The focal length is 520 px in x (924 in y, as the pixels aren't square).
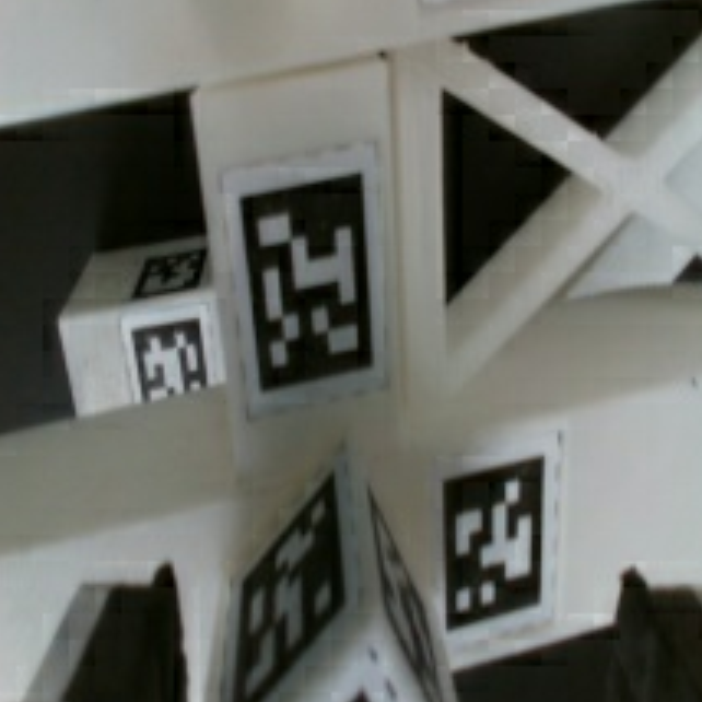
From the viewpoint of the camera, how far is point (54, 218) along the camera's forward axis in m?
0.182

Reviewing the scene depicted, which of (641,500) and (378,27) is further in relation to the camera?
(641,500)

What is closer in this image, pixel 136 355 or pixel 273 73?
pixel 273 73

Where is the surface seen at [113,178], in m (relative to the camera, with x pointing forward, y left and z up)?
(0.180, 0.082, 0.033)

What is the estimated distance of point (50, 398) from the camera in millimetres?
195

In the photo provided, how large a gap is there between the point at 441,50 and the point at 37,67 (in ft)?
0.204

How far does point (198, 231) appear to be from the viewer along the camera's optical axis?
0.187 meters

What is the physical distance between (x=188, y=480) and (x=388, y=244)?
0.144 feet

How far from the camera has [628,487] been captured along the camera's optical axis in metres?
0.102

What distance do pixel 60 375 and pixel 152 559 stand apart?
0.403 ft

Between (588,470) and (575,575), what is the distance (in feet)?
0.045

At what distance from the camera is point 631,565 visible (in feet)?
0.349

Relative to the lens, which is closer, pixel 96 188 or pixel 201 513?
pixel 201 513

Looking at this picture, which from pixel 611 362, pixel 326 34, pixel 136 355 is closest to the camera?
pixel 326 34

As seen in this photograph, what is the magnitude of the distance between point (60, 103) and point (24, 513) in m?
0.046

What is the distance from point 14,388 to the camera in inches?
7.57

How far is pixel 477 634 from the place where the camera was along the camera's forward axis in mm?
106

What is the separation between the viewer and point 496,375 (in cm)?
10.2

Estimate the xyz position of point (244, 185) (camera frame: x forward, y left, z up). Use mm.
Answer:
(84, 17, 15)

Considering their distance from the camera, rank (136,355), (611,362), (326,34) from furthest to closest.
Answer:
(136,355) → (611,362) → (326,34)

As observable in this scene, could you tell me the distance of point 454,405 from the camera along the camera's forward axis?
0.324ft

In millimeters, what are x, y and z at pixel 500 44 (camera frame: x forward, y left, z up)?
(177, -51, 59)

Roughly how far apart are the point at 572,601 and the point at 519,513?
0.018 m
